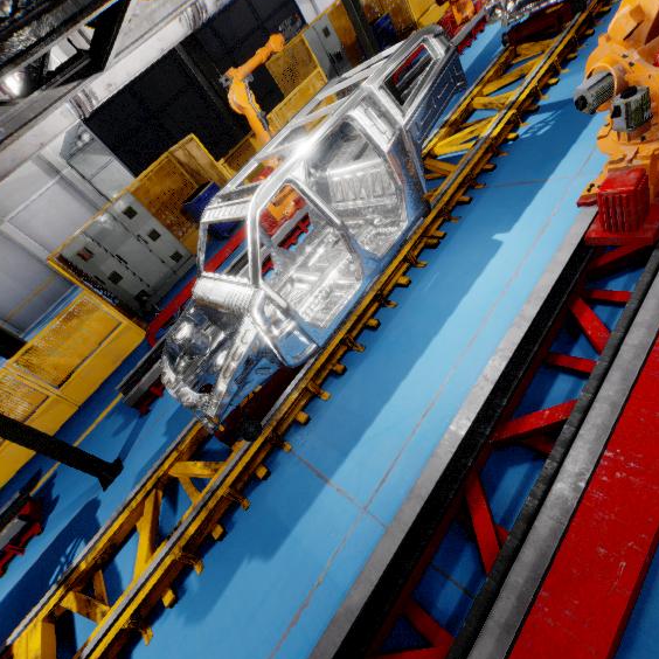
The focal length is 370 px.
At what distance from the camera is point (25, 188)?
19.7 meters

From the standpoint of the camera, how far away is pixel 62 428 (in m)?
7.90

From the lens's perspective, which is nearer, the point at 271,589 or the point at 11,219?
the point at 271,589

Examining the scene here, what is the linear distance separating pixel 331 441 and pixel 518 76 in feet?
21.8

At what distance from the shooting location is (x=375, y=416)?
11.0 feet

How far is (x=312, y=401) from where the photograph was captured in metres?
4.00

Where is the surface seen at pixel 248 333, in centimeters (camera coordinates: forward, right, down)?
(332, -71, 4)

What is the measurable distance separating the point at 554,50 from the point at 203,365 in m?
6.82

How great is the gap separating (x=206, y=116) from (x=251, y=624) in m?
16.5

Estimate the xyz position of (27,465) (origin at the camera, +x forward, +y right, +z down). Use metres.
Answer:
(7.64, -6.03, 2.74)

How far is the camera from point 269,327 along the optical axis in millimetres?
3319

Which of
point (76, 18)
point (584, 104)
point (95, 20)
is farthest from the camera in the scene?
point (95, 20)

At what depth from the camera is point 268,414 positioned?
3.86 metres

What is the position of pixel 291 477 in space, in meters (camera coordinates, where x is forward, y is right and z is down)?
(3.47, -0.35, 1.39)

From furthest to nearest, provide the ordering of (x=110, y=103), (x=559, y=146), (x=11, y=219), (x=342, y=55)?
(x=11, y=219)
(x=110, y=103)
(x=342, y=55)
(x=559, y=146)

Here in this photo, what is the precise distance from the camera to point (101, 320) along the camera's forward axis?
26.9 feet

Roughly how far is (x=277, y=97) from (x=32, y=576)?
1746 cm

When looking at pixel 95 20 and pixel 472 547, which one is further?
pixel 95 20

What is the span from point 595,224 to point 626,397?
5.08 feet

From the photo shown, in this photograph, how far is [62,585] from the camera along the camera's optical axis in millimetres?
4015

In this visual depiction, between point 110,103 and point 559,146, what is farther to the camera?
point 110,103

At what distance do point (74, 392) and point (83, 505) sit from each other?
354 cm

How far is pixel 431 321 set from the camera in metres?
3.75
